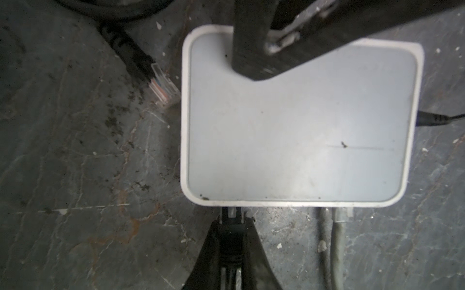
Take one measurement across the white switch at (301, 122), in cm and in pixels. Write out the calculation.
Real size: about 11.4 cm
Opposite edges: (181, 112), (414, 133)
Size in pixels = sqrt((414 - 181)^2 + (133 - 112)^2) = 234 px
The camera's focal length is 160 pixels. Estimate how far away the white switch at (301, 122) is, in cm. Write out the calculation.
Distance = focal length * real size / size in pixels = 160 * 11.4 / 234 = 7.8 cm
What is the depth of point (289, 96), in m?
0.07
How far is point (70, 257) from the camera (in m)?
0.09
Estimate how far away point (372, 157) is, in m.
0.08
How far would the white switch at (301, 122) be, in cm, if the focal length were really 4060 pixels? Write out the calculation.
Distance = focal length * real size / size in pixels = 4060 * 11.4 / 234 = 197.8 cm
